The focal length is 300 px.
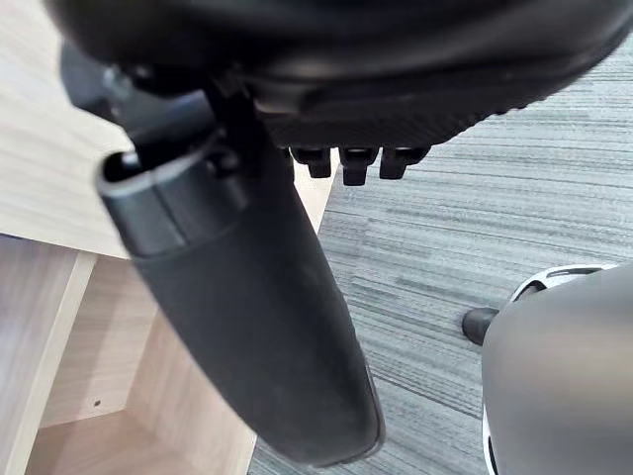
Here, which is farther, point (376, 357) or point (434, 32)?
point (376, 357)

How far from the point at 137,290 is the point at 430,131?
815mm

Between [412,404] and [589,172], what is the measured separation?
514 millimetres

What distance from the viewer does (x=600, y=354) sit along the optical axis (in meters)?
0.14

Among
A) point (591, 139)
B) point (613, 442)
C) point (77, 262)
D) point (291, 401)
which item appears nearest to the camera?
point (291, 401)

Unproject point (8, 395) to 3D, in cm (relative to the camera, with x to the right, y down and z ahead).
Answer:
(-32.9, 16.2, 30.1)

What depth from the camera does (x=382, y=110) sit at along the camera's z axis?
0.180 ft

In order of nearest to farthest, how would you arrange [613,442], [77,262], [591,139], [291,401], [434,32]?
[434,32] → [291,401] → [613,442] → [77,262] → [591,139]

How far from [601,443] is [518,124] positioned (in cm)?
60.9

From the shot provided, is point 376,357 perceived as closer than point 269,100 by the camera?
No

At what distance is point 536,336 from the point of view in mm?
162

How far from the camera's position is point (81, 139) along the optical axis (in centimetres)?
26.2

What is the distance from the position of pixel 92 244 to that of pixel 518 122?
711mm

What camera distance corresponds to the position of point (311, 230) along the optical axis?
63 millimetres

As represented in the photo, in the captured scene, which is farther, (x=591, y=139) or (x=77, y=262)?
(x=591, y=139)

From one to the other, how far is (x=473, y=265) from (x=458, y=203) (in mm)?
127

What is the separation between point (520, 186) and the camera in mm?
554

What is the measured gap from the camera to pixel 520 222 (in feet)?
1.77

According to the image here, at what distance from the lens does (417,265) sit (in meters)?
0.60

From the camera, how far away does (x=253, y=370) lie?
0.199ft

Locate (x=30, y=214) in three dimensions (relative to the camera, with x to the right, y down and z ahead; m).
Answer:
(-0.239, -0.022, 0.241)

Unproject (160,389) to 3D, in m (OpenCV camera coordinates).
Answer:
(-0.384, 0.353, 0.708)

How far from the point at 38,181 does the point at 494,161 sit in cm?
67.1
